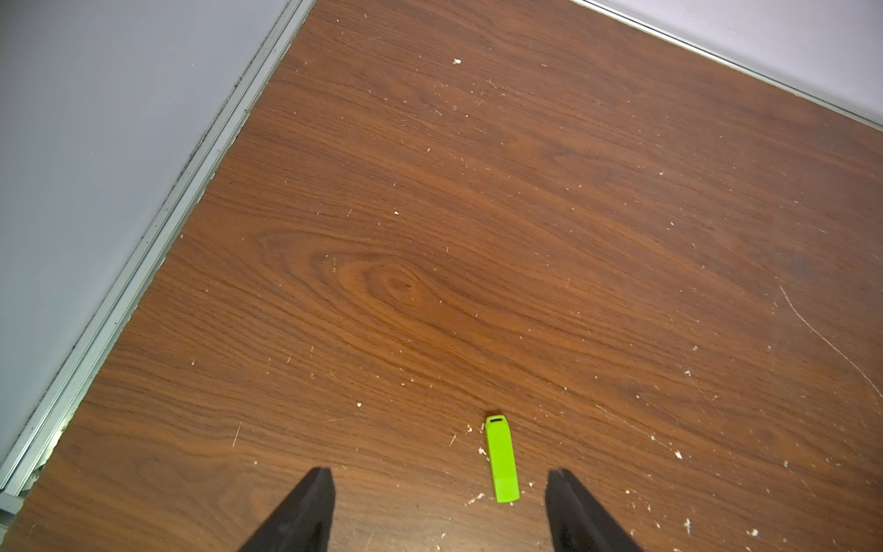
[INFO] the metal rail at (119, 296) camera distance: 26 centimeters
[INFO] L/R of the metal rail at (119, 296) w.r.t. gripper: left
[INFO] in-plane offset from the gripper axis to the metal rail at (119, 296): 27 centimeters left; 3 centimeters down
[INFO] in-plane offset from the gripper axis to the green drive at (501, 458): 5 centimeters right; 13 centimeters down
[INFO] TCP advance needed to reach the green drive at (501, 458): 9 centimeters
